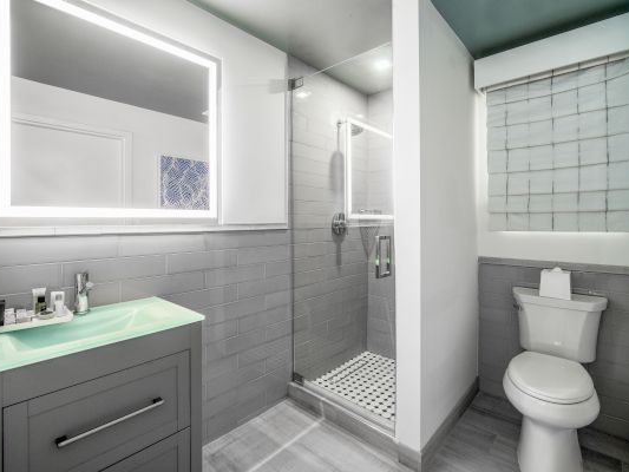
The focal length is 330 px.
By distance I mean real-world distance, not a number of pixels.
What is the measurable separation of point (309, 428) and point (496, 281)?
1606 millimetres

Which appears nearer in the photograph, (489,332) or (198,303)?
(198,303)

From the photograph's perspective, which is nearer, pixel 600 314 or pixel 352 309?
pixel 600 314

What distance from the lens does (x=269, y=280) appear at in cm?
221

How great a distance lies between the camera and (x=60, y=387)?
103cm

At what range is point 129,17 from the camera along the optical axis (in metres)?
1.58

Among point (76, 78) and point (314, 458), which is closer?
point (76, 78)

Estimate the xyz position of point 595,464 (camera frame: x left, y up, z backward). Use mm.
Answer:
(-1465, -1191, -1680)

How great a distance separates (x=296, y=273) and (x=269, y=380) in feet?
2.46

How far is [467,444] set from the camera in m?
1.84

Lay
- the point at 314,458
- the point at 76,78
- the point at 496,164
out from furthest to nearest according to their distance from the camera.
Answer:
1. the point at 496,164
2. the point at 314,458
3. the point at 76,78

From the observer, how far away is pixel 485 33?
2015 mm

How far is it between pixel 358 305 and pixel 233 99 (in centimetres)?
168

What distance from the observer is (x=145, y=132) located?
1650 millimetres

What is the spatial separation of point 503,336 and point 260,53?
2.53 meters

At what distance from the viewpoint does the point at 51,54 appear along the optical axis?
1391 millimetres

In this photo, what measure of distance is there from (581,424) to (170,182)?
2272 mm

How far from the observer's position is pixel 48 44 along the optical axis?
139 centimetres

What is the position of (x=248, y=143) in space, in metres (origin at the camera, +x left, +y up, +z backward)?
(0.41, 0.58, -2.04)

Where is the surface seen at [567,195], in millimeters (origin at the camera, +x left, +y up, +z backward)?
(-1573, 253, -2008)

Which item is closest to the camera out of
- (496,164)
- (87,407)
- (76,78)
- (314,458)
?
(87,407)

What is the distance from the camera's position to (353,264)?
2.47 m

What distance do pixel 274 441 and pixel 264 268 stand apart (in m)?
1.02
